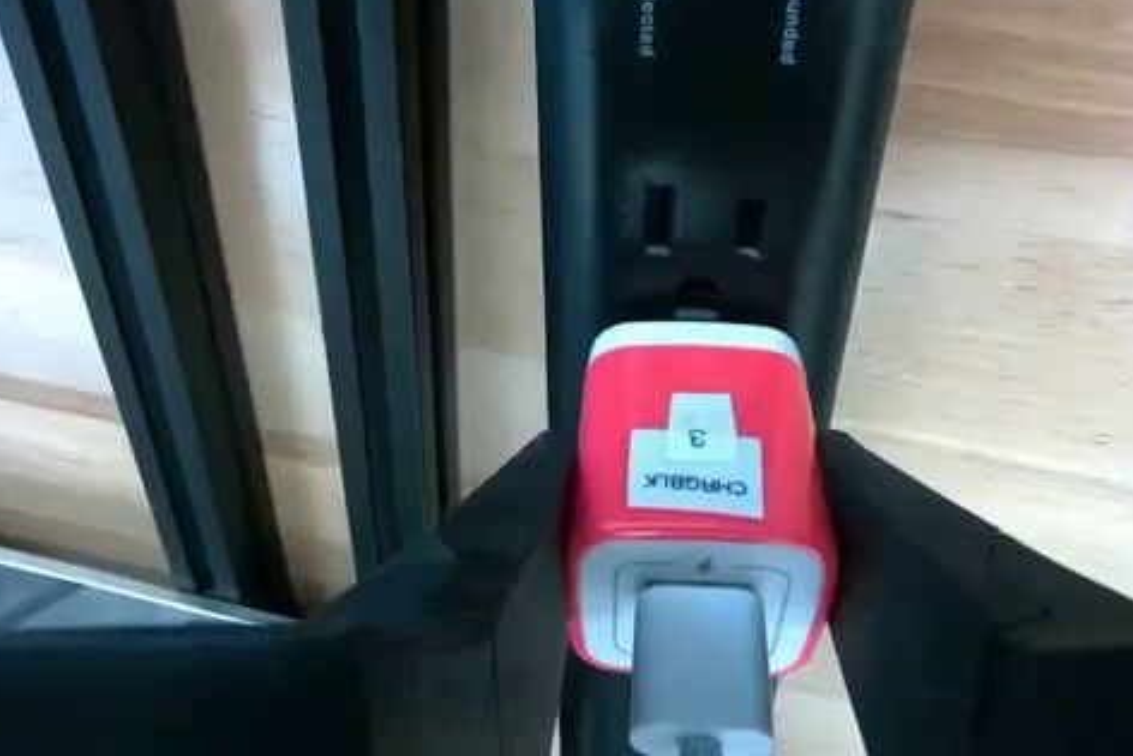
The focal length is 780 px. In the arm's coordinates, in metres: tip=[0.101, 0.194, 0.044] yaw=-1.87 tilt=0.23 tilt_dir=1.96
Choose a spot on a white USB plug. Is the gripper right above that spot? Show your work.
White USB plug: pixel (692, 661)
Going straight down, the gripper lands at: (693, 466)
Error right in the picture ≈ 0.003 m
Error up in the picture ≈ 0.002 m
Picture right, in the arm's axes = (cos(yaw), sin(yaw)) = (cos(-1.87), sin(-1.87)) = (-0.295, -0.956)
Picture up, in the arm's axes = (-sin(yaw), cos(yaw)) = (0.956, -0.295)
Move = error right · picture right + error up · picture up = 0.003 · (-0.295, -0.956) + 0.002 · (0.956, -0.295) = (0.001, -0.003) m
New position = tip + move = (0.101, 0.194) + (0.001, -0.003) = (0.102, 0.191) m
Distance to move = √(0.001² + (-0.003)²) = 0.003 m
Lined up (within 0.02 m)? 0.003 < 0.02, so yes
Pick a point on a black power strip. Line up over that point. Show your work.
Black power strip: pixel (711, 111)
Going straight down, the gripper lands at: (693, 466)
Error right in the picture ≈ 0.000 m
Error up in the picture ≈ 0.048 m
Picture right, in the arm's axes = (cos(yaw), sin(yaw)) = (cos(-1.87), sin(-1.87)) = (-0.295, -0.956)
Picture up, in the arm's axes = (-sin(yaw), cos(yaw)) = (0.956, -0.295)
Move = error right · picture right + error up · picture up = 0.000 · (-0.295, -0.956) + 0.048 · (0.956, -0.295) = (0.046, -0.014) m
New position = tip + move = (0.101, 0.194) + (0.046, -0.014) = (0.147, 0.180) m
Distance to move = √(0.046² + (-0.014)²) = 0.048 m
Already lined up (within 0.02 m)? 0.048 ≥ 0.02, so no
